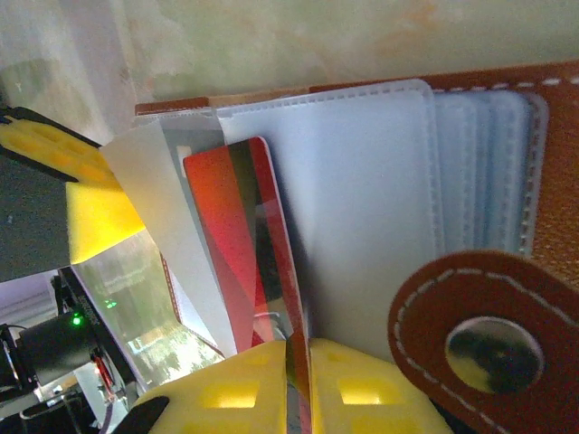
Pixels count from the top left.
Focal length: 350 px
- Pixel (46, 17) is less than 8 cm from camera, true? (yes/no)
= no
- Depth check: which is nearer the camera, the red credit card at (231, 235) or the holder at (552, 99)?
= holder
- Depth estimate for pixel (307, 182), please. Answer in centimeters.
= 8.3
